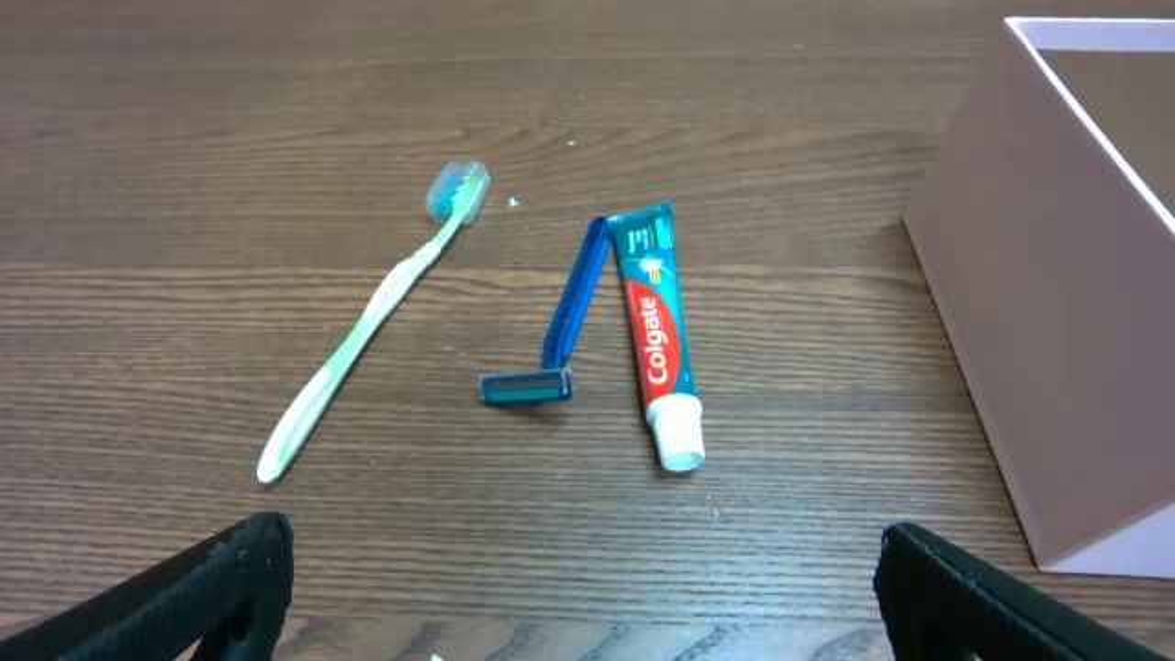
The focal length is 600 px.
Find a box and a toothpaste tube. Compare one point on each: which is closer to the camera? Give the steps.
Box: at (1041, 201), depth ≈ 20.7 cm
Toothpaste tube: at (643, 228), depth ≈ 29.3 cm
Compare the depths: 20.7 < 29.3
Answer: box
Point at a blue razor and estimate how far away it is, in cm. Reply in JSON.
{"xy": [527, 388], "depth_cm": 24.0}
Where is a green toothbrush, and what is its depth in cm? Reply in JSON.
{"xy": [459, 190], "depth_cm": 31.4}
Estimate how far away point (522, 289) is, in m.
0.286
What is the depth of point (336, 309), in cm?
28.0
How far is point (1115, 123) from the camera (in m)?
0.262
